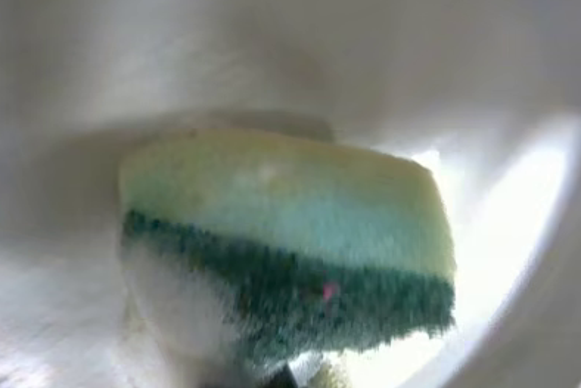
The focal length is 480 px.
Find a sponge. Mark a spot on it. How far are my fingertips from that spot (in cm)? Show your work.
Where the fingertips would meet: pixel (248, 376), depth ≈ 9.5 cm
Sponge: pixel (289, 261), depth ≈ 8.1 cm
Ahead = object depth − fingertip depth = 8.1 − 9.5 = -1.4 cm
Right of the fingertips ≈ 0.7 cm
Down from the fingertips ≈ -2.4 cm
Total distance = √(ahead² + right² + down²) = √((-1.4)² + 0.7² + (-2.4)²) = 2.9 cm
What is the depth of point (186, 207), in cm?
8.2
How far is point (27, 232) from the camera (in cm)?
8.3
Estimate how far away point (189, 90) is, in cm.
8.5
